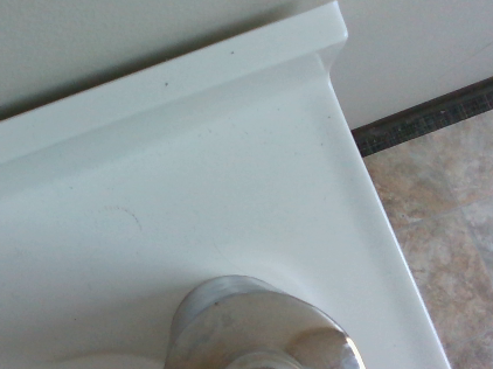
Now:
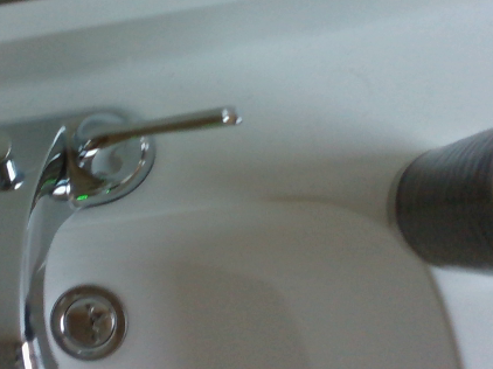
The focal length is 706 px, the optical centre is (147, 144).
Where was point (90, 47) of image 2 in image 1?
out of view
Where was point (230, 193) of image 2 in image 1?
[13, 361]
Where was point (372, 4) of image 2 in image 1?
[119, 142]
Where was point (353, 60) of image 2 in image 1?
[117, 197]
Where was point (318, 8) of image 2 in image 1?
[63, 159]
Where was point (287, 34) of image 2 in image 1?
[46, 183]
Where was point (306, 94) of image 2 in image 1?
[76, 240]
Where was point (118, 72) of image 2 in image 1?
out of view
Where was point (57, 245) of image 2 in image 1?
out of view
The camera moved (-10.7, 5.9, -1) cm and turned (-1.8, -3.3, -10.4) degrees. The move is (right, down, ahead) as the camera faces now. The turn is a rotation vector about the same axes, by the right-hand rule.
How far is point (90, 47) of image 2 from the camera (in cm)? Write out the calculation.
Same point in image 1: out of view, so can't triangulate
Estimated depth ≈ 35.5 cm
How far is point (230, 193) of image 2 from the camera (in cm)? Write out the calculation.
Same point in image 1: (13, 361)
Lens distortion: small
With the camera's turn undone = (13, 361) rotated by (1.8, 3.3, 10.4) degrees = (21, 311)
Shift in x = 21 − 230 = -209 px
Pixels from centre = 21 − 147 = -126 px
Depth = (focal length × move right − pixels from centre × move ahead) ÷ shift = (706 × (-10.7) − (-126) × (-1)) ÷ (-209) = (-7554.2 − 126) ÷ (-209) = -7680.2 ÷ (-209) = 36.7 cm
